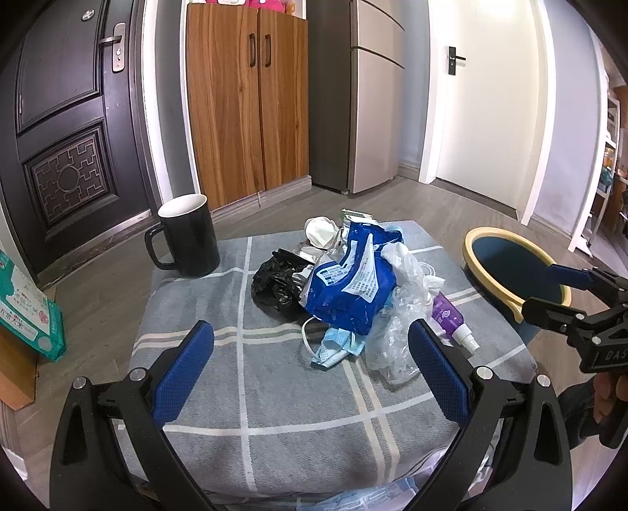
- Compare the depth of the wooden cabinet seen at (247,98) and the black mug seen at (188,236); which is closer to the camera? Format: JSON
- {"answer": "black mug"}
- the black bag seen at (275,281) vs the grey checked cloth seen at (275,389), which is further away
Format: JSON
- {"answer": "black bag"}
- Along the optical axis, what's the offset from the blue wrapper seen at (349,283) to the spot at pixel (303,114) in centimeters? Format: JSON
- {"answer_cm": 75}
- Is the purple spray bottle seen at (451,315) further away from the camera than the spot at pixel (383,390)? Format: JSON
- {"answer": true}
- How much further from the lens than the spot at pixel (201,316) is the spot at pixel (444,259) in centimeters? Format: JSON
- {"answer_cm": 9}
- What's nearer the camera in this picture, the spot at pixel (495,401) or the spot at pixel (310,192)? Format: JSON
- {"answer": "spot at pixel (495,401)"}
